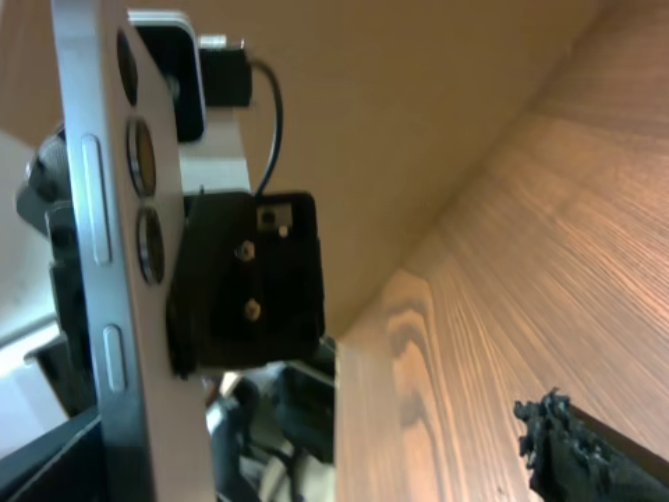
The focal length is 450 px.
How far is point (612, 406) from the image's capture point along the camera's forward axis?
297mm

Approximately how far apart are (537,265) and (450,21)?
1.177 ft

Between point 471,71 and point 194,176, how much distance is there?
553 millimetres

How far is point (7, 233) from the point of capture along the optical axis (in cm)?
230.4

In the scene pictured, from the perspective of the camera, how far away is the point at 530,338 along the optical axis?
0.40 m

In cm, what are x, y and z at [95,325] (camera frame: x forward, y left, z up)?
(7.4, 3.9, -1.2)

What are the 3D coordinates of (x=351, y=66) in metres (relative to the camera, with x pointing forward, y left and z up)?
(0.618, -0.024, 0.254)

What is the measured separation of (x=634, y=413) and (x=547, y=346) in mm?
98

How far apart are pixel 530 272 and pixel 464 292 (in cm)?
10.1

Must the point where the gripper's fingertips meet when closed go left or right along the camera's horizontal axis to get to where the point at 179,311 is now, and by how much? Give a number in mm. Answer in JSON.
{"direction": "left", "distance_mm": 35}

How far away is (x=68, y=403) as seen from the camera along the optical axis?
9.65 inches

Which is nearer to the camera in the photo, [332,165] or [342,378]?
[332,165]

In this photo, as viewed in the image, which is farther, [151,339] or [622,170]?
[622,170]

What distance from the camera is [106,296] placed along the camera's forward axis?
0.07 meters

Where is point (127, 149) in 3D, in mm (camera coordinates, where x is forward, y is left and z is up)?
(79, 36, 18)

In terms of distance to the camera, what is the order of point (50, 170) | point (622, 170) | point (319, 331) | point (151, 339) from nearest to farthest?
1. point (151, 339)
2. point (319, 331)
3. point (50, 170)
4. point (622, 170)

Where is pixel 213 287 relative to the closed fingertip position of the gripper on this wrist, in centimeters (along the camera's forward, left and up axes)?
(4.0, 3.7, 2.4)

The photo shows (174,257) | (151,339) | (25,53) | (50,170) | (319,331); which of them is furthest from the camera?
(25,53)

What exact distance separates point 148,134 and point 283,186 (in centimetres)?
59.9

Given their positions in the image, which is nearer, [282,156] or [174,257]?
[174,257]

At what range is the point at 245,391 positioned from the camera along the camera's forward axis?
2363mm

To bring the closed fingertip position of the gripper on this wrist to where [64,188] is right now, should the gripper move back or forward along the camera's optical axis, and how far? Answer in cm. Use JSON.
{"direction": "forward", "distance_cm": 14.1}

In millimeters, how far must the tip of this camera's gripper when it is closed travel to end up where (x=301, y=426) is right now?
2389

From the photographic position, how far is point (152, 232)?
0.294 ft

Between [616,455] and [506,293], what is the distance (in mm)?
415

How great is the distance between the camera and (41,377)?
9.51 inches

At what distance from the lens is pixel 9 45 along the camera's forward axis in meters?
0.59
